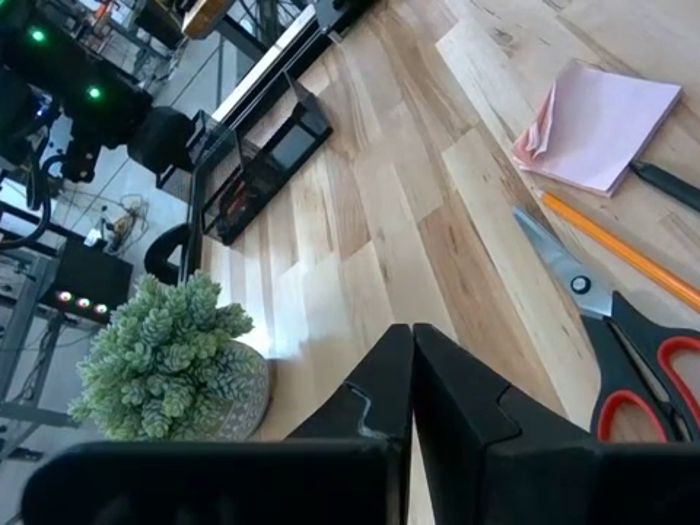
Operator: Who is nearer to the camera, the surface at (556, 215) or the surface at (164, 244)?
Robot: The surface at (556, 215).
Operator: Tell me the distance from the viewpoint to the surface at (656, 57). (Unit: centimetres) Roughly is fine.
Robot: About 29 cm.
Operator: Does the camera see the surface at (53, 25) at a greater distance than the surface at (492, 285)? (Y/N)
Robot: Y.
